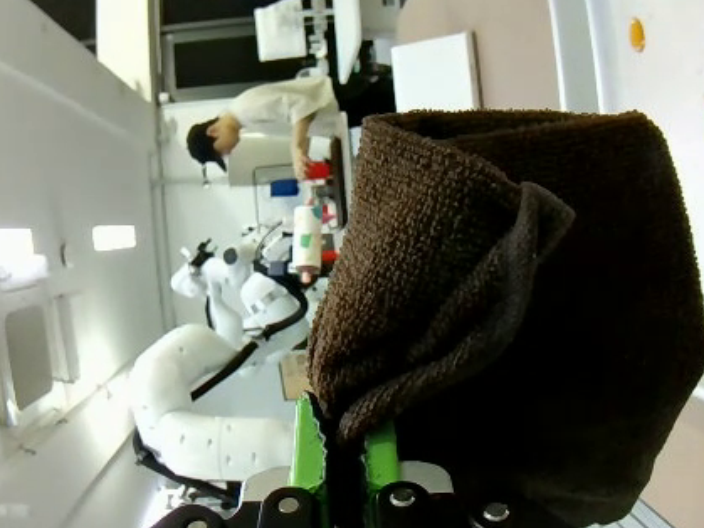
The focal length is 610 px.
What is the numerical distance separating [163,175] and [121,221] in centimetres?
111.1

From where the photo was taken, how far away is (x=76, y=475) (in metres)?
3.327

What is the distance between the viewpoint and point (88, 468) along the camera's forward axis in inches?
138.72

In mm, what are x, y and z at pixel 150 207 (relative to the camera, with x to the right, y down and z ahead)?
(-1946, -540, 5709)

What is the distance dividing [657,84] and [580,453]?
0.298 m

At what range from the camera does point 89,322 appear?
3.930 meters

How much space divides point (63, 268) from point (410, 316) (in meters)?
3.895

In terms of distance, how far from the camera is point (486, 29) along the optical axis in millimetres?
668

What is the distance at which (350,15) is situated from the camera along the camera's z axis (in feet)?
6.362

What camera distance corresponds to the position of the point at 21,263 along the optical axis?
3005mm

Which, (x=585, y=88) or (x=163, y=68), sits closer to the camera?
(x=585, y=88)

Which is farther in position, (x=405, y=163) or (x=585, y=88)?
(x=585, y=88)

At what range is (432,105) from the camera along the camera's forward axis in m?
0.750

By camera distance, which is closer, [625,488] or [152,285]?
[625,488]

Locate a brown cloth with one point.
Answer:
(525, 305)

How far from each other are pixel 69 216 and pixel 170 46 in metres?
3.048

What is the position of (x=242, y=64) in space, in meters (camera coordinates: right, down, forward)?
(-1.129, -2.077, 6.115)

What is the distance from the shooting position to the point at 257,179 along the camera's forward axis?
586.3 centimetres
